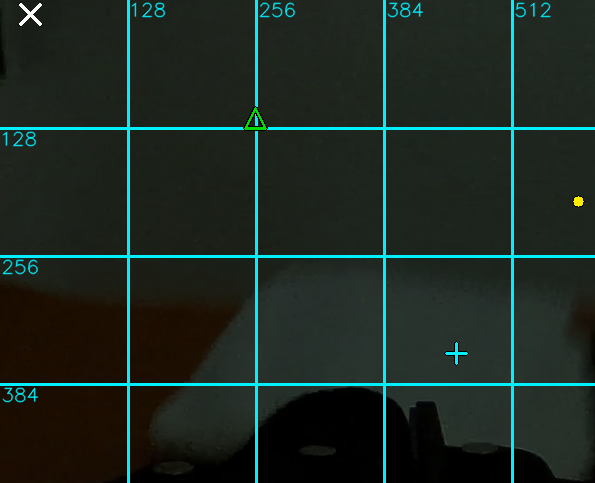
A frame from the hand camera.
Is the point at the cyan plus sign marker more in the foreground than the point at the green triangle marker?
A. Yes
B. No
A.
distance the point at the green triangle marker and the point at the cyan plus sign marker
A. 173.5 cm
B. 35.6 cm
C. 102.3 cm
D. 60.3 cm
D.
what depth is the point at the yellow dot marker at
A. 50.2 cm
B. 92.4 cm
B.
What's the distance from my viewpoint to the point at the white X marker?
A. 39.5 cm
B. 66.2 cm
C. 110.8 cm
C.
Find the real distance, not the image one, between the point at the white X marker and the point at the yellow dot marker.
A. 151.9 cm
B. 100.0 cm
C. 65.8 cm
B.
